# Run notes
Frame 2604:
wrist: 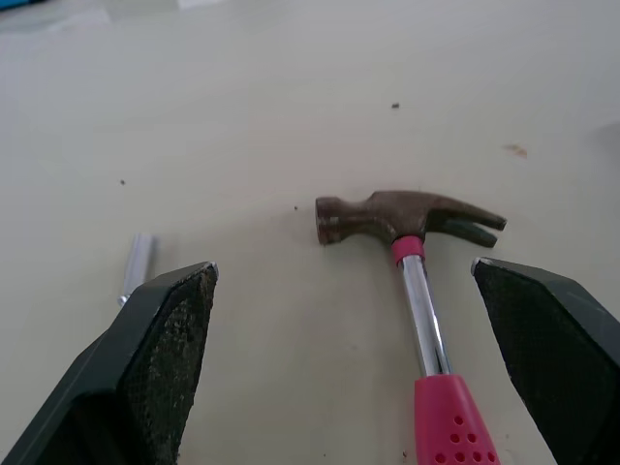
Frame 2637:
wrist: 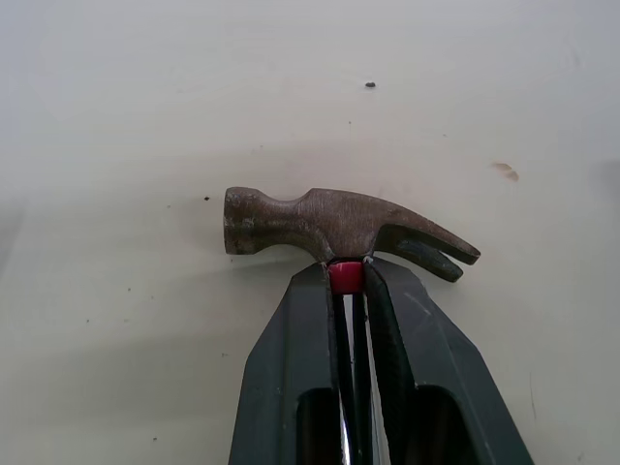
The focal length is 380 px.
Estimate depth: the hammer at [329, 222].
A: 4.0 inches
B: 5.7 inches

A

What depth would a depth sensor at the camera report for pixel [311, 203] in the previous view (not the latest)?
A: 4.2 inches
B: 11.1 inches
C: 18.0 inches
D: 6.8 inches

D

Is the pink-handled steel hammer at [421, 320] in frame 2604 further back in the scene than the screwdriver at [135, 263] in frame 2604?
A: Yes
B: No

B

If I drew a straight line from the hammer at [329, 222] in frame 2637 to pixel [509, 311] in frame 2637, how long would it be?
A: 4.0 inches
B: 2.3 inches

B

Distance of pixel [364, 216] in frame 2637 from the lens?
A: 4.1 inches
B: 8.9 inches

A

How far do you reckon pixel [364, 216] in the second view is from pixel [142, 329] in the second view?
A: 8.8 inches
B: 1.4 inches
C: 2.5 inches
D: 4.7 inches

C

